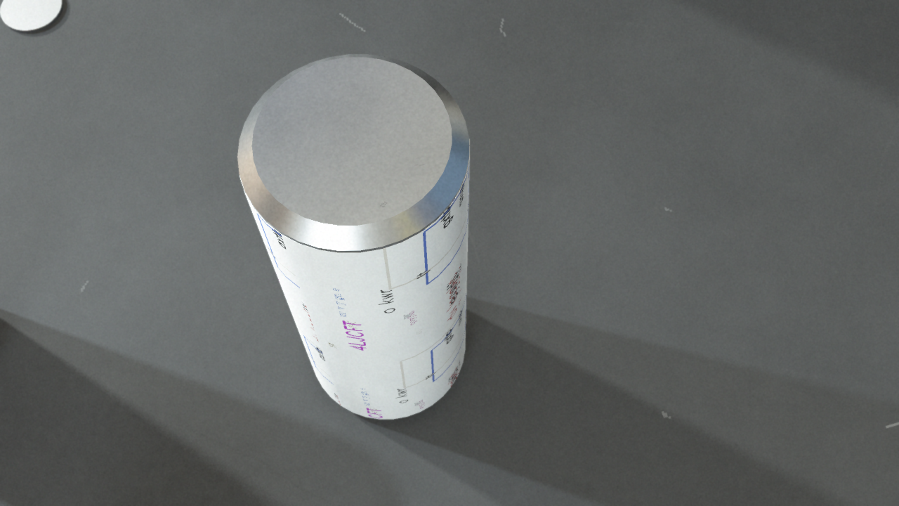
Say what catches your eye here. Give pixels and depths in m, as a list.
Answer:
- can [366,225]: 0.208 m

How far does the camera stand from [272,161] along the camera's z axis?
0.707 ft

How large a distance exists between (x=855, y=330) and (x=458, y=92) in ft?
0.565

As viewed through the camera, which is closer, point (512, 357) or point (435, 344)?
point (435, 344)

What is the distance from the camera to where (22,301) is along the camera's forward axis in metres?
0.347

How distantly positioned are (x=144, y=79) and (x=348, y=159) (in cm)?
20.7

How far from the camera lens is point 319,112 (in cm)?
22.1

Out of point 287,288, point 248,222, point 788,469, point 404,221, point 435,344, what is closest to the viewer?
point 404,221

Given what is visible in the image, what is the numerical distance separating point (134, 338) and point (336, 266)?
0.152m

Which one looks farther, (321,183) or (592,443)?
(592,443)

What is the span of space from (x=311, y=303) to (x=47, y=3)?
23.9 cm

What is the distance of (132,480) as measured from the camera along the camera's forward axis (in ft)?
1.044

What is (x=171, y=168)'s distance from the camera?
1.219ft

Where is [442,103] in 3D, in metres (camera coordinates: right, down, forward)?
(-0.002, -0.034, 0.222)

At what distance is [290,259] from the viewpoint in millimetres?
224

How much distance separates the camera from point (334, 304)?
238 millimetres

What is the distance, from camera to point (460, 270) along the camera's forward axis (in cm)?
25.7

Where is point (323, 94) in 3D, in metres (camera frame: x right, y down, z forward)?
(-0.029, -0.036, 0.223)
